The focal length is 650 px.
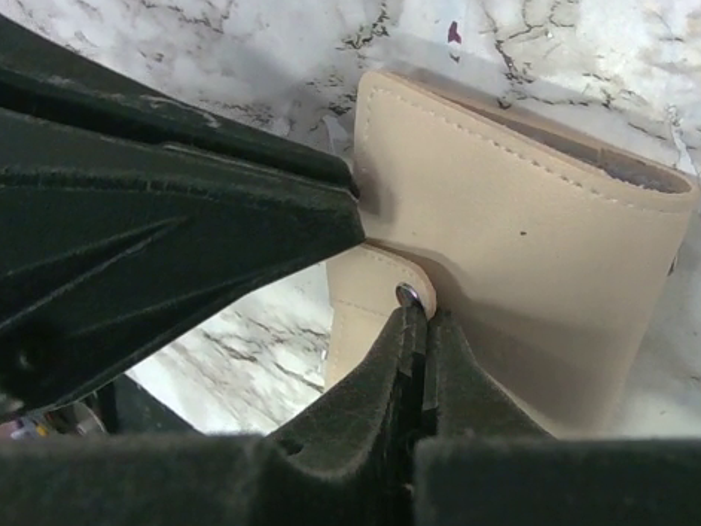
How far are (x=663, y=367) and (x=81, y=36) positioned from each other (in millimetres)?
213

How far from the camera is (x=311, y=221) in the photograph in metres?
0.136

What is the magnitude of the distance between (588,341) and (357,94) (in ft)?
0.242

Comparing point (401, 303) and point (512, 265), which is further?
point (401, 303)

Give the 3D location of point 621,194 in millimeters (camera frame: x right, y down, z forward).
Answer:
(48, -12, 108)

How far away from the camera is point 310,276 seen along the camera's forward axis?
206mm

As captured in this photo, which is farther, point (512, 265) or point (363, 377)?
point (512, 265)

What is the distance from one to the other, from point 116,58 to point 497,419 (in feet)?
0.630

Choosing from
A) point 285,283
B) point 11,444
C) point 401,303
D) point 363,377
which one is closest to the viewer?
point 11,444

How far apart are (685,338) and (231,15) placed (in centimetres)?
14.1

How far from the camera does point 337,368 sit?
0.188 metres

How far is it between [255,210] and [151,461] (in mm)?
98

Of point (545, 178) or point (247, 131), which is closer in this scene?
point (545, 178)

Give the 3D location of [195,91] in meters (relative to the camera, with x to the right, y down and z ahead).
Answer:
(-0.046, -0.052, 0.204)

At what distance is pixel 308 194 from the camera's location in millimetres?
135

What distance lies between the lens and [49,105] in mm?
126

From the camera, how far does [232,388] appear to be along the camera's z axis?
0.892ft

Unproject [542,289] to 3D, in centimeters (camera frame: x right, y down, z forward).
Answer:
(3.9, 0.5, 12.6)

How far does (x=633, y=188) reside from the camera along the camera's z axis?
0.107 metres

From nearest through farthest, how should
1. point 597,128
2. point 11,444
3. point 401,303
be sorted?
point 11,444 < point 597,128 < point 401,303

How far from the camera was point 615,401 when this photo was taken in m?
0.131

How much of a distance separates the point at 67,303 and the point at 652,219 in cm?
11.3

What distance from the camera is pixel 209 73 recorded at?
0.642 feet
